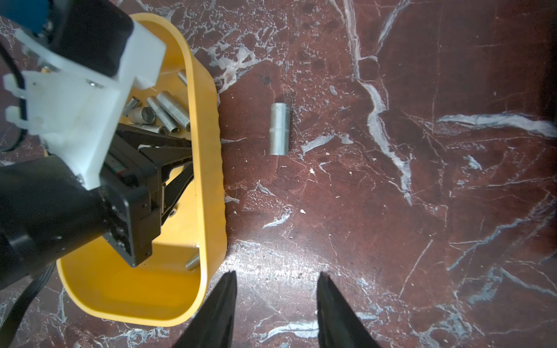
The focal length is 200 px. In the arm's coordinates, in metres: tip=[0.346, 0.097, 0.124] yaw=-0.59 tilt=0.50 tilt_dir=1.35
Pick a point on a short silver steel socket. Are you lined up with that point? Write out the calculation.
Short silver steel socket: at (279, 131)
Going straight down, the gripper lands at: (296, 223)
Offset right in the picture ~ -0.015 m
Offset up in the picture ~ 0.087 m
Picture right, in the arm's axes = (cos(yaw), sin(yaw)) = (cos(-0.59), sin(-0.59)) = (0.831, -0.556)
Picture up, in the arm's axes = (-sin(yaw), cos(yaw)) = (0.556, 0.831)
Move = offset right * picture right + offset up * picture up = -0.015 * (0.831, -0.556) + 0.087 * (0.556, 0.831) = (0.036, 0.081) m
New position = tip + move = (0.346, 0.097) + (0.036, 0.081) = (0.382, 0.178) m
Distance to move = sqrt(0.036**2 + 0.081**2) = 0.089 m
Lined up (within 0.02 m)? 0.089 >= 0.02, so no
